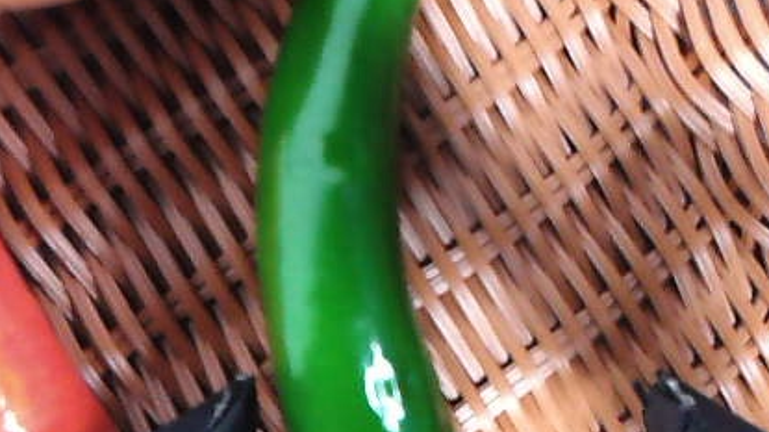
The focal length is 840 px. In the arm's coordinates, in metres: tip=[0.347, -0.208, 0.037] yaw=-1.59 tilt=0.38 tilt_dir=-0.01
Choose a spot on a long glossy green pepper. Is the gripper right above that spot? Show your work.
Long glossy green pepper: pixel (345, 325)
Spot straight below the gripper: (454, 402)
Error right in the image ≈ -0.015 m
Error up in the image ≈ 0.014 m
Image right, in the arm's axes = (cos(yaw), sin(yaw)) = (cos(-1.59), sin(-1.59)) = (-0.019, -1.000)
Image up, in the arm's axes = (-sin(yaw), cos(yaw)) = (1.000, -0.019)
Move = error right × image right + error up × image up = -0.015 × (-0.019, -1.000) + 0.014 × (1.000, -0.019) = (0.014, 0.015) m
Target = tip + move = (0.347, -0.208) + (0.014, 0.015) = (0.361, -0.193) m
Distance to move = √(0.014² + 0.015²) = 0.021 m
Lined up (within 0.02 m)? 0.021 ≥ 0.02, so no
